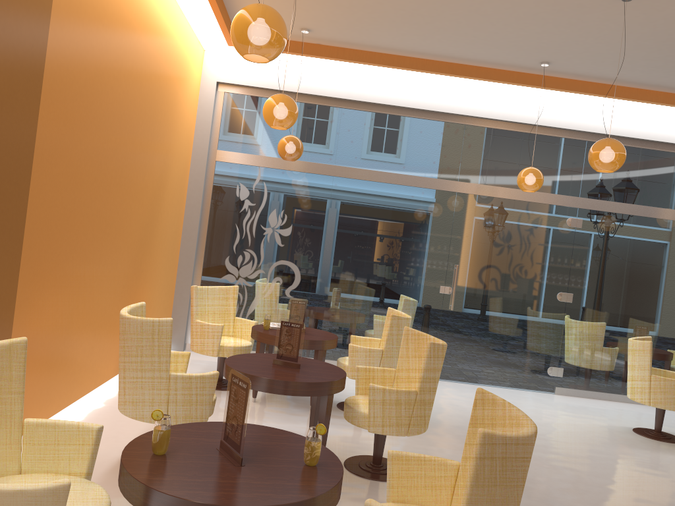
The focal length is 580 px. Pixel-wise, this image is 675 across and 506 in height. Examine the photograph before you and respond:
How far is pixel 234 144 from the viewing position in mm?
7599

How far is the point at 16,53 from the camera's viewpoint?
125 inches

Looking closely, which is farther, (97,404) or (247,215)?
(247,215)

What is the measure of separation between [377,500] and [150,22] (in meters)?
4.43

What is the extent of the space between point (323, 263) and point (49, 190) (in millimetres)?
4280

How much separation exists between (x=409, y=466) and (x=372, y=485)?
1.45 metres

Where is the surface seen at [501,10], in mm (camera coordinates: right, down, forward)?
(1559, -2302, 5541)

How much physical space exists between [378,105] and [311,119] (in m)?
0.89

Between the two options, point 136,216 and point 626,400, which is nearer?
point 136,216

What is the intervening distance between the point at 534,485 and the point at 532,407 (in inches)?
104

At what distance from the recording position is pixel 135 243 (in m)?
5.64

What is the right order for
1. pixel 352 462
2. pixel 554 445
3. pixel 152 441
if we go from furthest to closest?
pixel 554 445 > pixel 352 462 > pixel 152 441

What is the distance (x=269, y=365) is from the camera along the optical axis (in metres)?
4.14

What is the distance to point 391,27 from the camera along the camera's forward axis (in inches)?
248

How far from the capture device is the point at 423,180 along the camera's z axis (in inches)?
302

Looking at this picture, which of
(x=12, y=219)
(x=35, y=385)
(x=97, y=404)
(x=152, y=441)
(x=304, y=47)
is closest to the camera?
(x=152, y=441)

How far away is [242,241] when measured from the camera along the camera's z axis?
762 centimetres

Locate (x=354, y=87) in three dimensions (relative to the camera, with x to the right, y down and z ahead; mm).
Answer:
(217, -2143, 7558)

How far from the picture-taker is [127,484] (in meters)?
2.06

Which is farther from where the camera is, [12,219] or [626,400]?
[626,400]

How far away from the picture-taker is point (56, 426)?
2.49 meters

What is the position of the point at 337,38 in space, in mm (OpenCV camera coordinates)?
(4, -2506, 6828)

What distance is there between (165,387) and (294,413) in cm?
207
